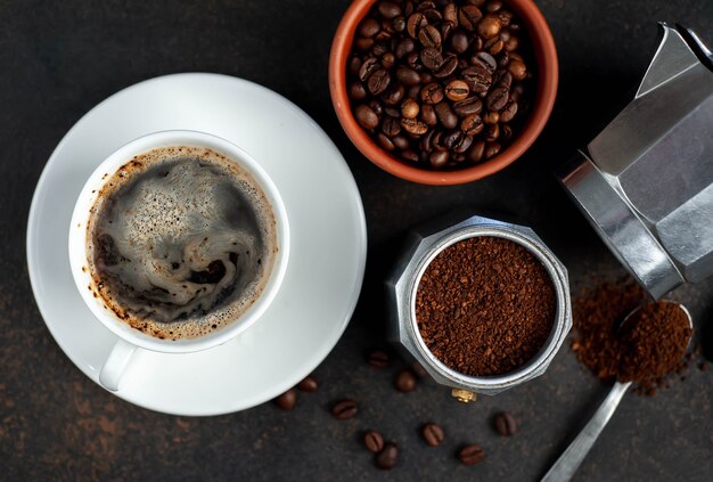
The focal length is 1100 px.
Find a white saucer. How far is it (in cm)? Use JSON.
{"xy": [308, 263], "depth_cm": 46.9}
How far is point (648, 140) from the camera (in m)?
0.453
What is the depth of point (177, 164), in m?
0.443
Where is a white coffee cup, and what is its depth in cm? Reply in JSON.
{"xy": [108, 315], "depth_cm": 43.3}
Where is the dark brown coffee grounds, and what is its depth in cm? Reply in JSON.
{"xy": [485, 305], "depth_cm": 46.8}
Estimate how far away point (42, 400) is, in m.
0.515
